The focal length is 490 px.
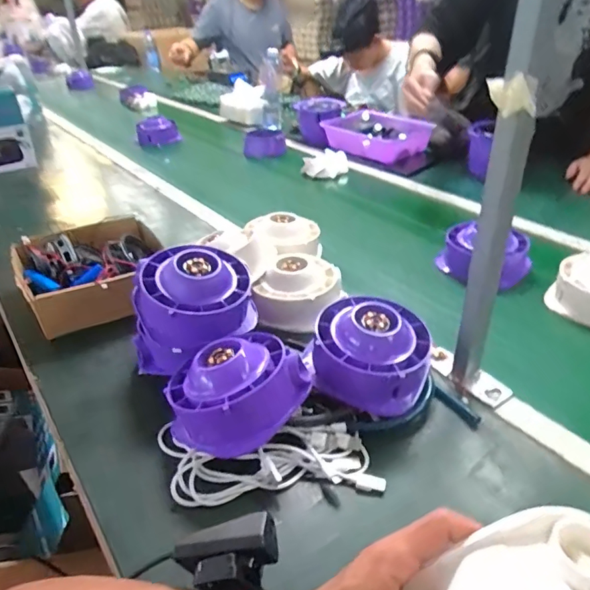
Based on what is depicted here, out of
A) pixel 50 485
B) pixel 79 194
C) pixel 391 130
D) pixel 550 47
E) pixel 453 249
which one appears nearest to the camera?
pixel 50 485

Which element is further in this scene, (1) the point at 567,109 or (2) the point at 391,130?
(2) the point at 391,130

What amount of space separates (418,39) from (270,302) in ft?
2.66

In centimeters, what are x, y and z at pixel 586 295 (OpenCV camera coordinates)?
(40.0, 0.0, 66.8)

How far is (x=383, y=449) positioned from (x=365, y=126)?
1095mm

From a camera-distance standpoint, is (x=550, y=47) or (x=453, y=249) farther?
(x=550, y=47)

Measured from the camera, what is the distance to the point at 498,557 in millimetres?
272

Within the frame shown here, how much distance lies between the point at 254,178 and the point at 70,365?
0.82 m

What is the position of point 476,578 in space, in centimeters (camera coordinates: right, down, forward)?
(10.1, 15.7, 27.1)

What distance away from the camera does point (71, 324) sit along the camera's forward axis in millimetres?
709

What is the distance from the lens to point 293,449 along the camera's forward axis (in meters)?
0.49

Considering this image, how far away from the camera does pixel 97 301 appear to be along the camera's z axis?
0.70 meters

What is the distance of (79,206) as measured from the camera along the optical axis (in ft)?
4.18

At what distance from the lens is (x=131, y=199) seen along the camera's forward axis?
114.5 cm

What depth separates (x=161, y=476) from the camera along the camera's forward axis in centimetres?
49.4

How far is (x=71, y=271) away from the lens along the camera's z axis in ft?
2.50

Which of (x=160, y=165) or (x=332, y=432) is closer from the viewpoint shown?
(x=332, y=432)

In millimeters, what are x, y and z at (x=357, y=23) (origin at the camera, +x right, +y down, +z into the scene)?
(220, -952, 1714)

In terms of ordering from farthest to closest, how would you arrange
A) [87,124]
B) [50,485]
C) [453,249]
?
[87,124] > [453,249] > [50,485]

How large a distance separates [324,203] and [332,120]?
36.2 centimetres

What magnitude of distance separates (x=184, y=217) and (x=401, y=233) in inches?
19.53

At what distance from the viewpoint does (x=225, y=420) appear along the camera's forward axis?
19.80 inches

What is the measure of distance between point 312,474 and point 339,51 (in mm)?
1643
